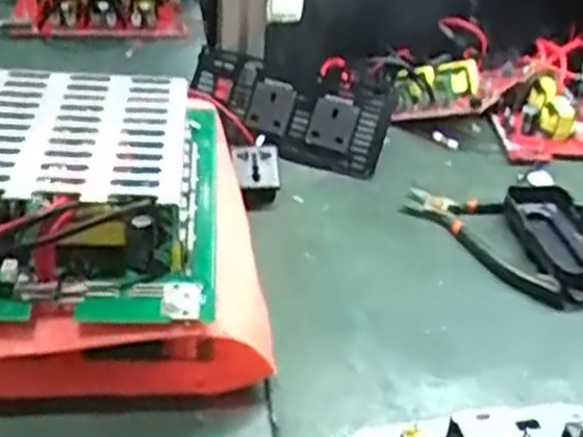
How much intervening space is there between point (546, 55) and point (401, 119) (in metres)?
0.15

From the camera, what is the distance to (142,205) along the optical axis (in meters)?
0.46

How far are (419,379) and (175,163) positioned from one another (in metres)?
0.21

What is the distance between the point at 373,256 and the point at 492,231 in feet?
0.33

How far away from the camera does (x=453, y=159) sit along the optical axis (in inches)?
28.78

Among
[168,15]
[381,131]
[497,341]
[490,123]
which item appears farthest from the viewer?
[168,15]

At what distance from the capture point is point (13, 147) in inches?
19.07

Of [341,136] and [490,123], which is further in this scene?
[490,123]

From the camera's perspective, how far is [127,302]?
1.508ft

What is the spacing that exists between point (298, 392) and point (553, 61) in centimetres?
45.6

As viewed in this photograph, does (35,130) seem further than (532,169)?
No

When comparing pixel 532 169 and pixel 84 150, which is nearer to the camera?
pixel 84 150

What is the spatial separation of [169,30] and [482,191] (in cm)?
44.0

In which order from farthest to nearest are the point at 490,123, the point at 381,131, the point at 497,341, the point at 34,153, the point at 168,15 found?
the point at 168,15 > the point at 490,123 > the point at 381,131 > the point at 497,341 > the point at 34,153

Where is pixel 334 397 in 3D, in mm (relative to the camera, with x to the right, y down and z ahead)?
(26, 110, 490)

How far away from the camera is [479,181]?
706mm

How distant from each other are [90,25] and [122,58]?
7.9 cm

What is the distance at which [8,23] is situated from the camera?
2.850 feet

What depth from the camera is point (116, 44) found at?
0.88 meters

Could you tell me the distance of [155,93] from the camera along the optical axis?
55.3 cm

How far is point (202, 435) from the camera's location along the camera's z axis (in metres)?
0.46

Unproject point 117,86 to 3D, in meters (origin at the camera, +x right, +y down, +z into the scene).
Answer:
(-0.122, -0.092, 0.556)

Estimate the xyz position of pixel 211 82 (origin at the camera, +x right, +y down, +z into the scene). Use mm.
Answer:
(-73, -123, 727)
